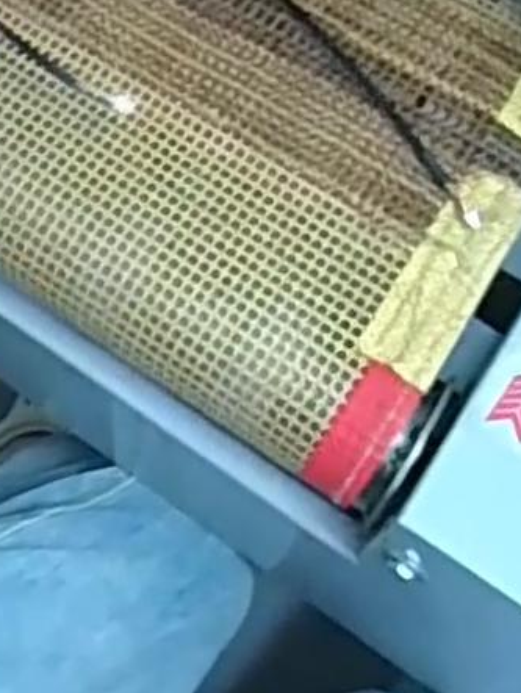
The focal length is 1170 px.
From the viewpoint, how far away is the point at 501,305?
1.438ft

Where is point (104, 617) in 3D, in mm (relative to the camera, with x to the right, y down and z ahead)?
(-69, 117, 523)

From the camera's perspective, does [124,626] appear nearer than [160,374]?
No

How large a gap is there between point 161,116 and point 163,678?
25.5 cm

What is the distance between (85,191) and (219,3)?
101 millimetres

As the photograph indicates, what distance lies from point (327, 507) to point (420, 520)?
71mm

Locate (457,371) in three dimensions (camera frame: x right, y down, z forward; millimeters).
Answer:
(70, 8, 430)

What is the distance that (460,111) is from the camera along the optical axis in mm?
471

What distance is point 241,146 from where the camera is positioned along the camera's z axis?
17.92 inches

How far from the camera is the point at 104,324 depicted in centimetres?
44.7

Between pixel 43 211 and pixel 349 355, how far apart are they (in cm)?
12.9

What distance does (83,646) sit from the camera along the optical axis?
0.513 meters

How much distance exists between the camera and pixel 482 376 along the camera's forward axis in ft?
1.394

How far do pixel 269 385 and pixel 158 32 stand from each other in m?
0.153

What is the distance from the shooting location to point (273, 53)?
0.470m

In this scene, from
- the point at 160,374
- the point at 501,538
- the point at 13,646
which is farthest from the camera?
the point at 13,646

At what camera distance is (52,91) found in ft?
1.459

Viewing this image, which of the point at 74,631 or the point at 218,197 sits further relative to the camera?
the point at 74,631

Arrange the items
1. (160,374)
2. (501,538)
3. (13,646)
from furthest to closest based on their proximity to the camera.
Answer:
(13,646)
(160,374)
(501,538)

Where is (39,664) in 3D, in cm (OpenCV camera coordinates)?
(-9.3, 13.2, 50.1)

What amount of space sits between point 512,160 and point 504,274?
0.174ft

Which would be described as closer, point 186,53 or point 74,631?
point 186,53

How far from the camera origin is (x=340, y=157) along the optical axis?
456 millimetres
